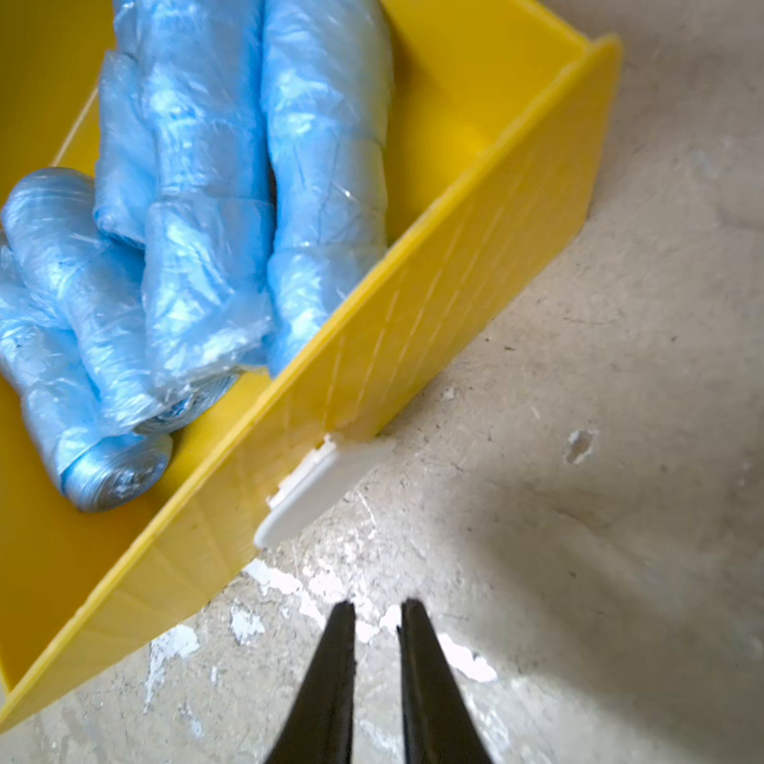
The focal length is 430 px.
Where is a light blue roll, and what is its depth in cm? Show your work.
Pixel: (327, 67)
Endpoints: (277, 187), (385, 187)
Apparent size = 385 − 277 = 108 px
Real size ≈ 2.7 cm
Distance = focal length × real size ÷ apparent size = 430 × 2.7 ÷ 108 = 10.8 cm
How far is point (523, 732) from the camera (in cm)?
11.8
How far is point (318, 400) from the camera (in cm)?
8.2
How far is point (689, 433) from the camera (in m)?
0.106
